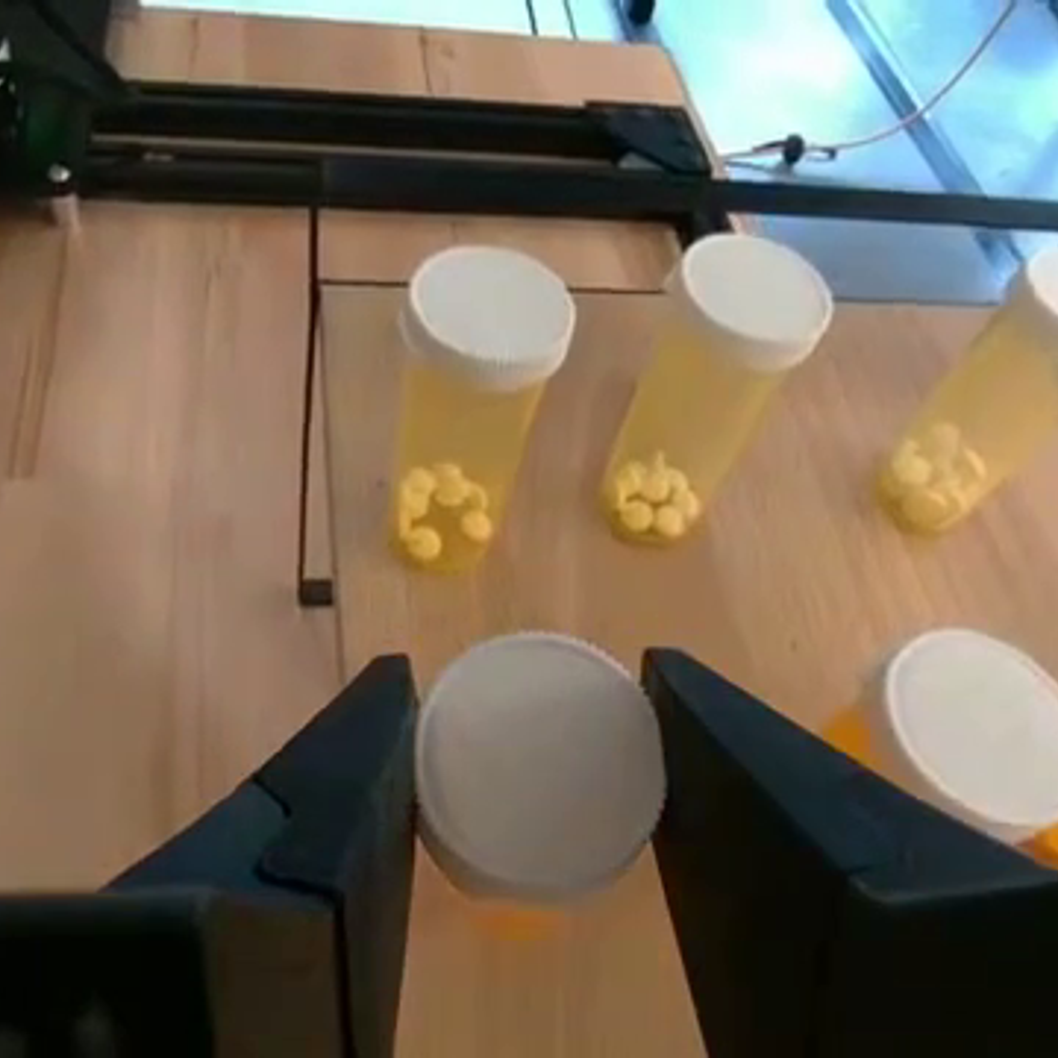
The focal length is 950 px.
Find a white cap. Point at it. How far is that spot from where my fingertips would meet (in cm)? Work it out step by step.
Where the fingertips would meet: pixel (535, 692), depth ≈ 10.9 cm
White cap: pixel (536, 730), depth ≈ 9.4 cm
Ahead = object depth - fingertip depth = 9.4 - 10.9 = -1.5 cm
Right of the fingertips ≈ -0.1 cm
Down from the fingertips ≈ 0.1 cm
Total distance = √(ahead² + right² + down²) = √((-1.5)² + (-0.1)² + 0.1²) = 1.5 cm
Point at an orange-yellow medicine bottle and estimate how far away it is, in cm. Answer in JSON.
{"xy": [747, 295], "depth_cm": 15.7}
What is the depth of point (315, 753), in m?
0.079
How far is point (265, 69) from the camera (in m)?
0.549
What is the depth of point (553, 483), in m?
0.211
